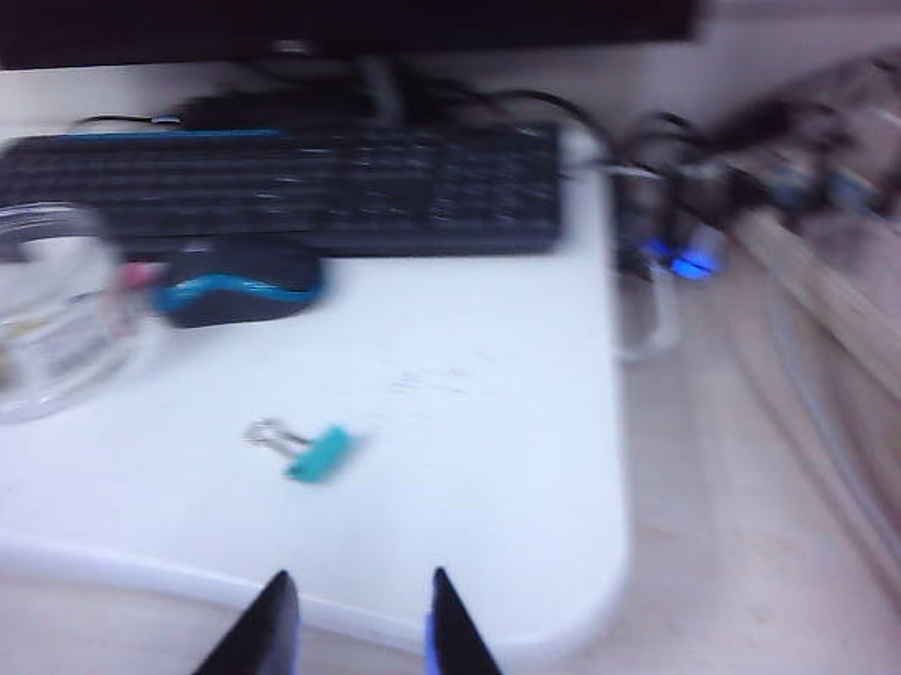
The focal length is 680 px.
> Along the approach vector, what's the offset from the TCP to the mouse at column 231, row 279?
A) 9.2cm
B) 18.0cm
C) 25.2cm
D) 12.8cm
C) 25.2cm
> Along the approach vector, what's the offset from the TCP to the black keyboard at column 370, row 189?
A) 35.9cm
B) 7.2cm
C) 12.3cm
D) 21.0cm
A) 35.9cm
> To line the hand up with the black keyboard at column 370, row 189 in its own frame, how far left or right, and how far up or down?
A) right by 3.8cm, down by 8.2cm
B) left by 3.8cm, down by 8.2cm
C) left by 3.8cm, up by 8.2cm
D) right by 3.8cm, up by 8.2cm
B) left by 3.8cm, down by 8.2cm
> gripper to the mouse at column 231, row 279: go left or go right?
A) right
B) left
B) left
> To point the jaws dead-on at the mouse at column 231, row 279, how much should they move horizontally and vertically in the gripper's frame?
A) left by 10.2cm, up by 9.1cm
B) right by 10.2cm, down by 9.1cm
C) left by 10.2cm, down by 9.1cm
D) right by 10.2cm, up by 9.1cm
C) left by 10.2cm, down by 9.1cm
